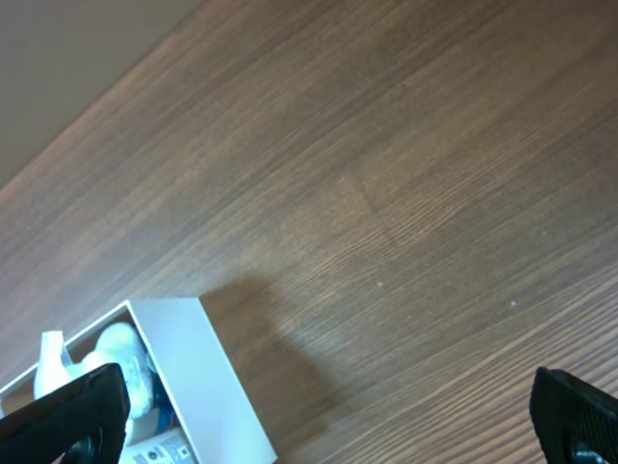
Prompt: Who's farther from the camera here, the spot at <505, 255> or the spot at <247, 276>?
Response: the spot at <247, 276>

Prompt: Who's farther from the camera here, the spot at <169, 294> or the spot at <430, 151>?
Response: the spot at <169, 294>

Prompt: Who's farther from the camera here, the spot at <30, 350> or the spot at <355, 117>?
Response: the spot at <30, 350>

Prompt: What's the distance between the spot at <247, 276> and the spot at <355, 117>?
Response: 20.0 centimeters

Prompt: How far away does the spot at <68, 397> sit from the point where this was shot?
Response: 7.7 centimeters

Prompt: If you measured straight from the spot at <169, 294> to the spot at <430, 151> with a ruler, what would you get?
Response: 31.9 centimeters

